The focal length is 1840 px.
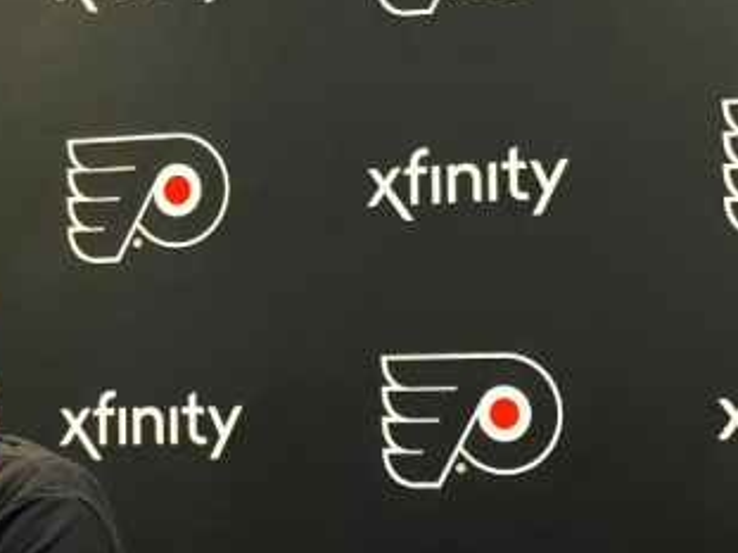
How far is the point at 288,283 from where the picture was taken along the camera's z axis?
10.5ft

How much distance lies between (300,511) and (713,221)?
2.77 feet

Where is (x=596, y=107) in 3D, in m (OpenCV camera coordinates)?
(0.37, -0.28, 3.07)

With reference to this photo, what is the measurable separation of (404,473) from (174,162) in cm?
70

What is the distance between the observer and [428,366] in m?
3.11

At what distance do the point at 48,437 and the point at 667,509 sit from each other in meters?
1.13

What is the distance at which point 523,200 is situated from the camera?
10.2ft

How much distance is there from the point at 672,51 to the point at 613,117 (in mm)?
141

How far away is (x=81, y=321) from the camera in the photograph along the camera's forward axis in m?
3.33

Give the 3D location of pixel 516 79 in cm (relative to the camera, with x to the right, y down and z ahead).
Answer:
(25, -33, 311)

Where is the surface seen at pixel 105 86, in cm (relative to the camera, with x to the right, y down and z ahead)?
(-48, -35, 334)

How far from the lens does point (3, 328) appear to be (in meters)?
3.37

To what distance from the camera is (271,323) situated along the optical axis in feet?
10.5

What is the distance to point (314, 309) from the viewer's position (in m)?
3.18

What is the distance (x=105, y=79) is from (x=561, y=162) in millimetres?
862

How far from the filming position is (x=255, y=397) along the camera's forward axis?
3.21 metres

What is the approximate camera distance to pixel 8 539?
2.41m

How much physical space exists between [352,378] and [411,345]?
0.12m
